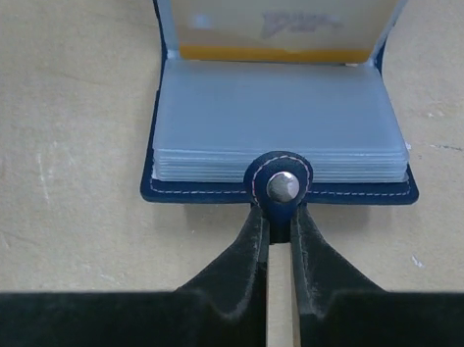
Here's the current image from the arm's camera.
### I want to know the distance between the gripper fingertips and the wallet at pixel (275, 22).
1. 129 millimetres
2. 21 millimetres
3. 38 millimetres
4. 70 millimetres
4

